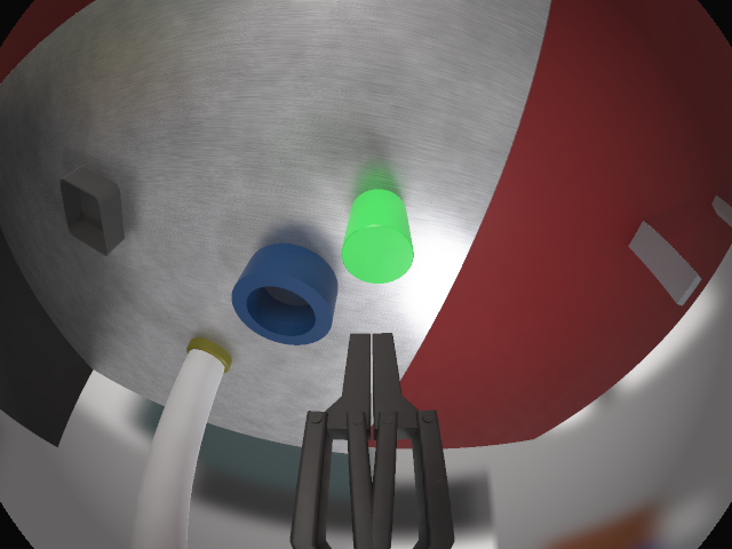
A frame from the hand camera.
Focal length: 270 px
I'm trying to tell which is farther from the camera, the tray at (88, 209) or the cylinder at (378, 238).
tray
I'm trying to tell which is farther from the camera, the spot at pixel (183, 132) or the spot at pixel (365, 58).
spot at pixel (183, 132)
I'm trying to tell which is farther from the camera, the spot at pixel (579, 180) or the spot at pixel (151, 267).
spot at pixel (579, 180)
I'm trying to tell which is farther from the camera, the spot at pixel (395, 299) or the spot at pixel (494, 217).
spot at pixel (494, 217)
